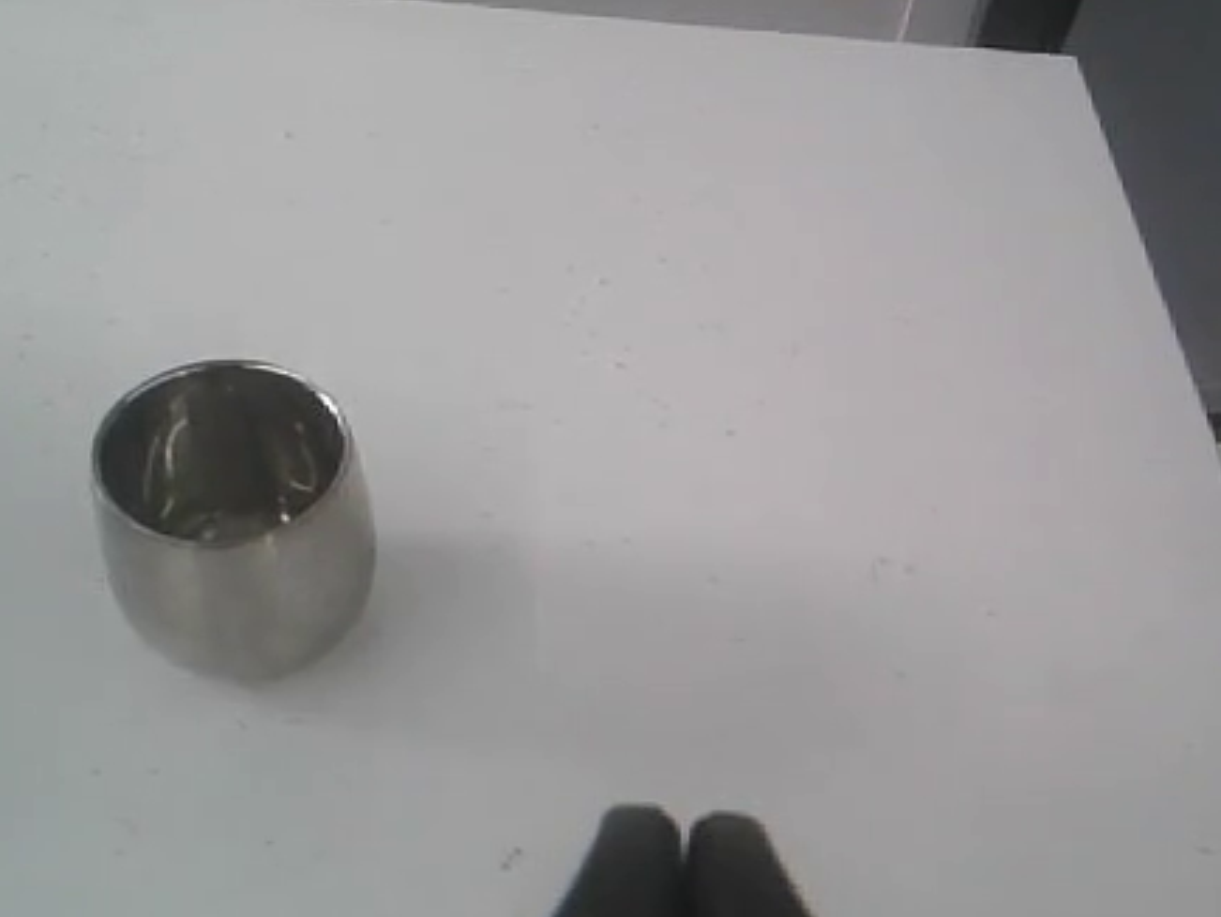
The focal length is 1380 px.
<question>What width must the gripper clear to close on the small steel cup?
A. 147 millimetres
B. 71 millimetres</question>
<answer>B</answer>
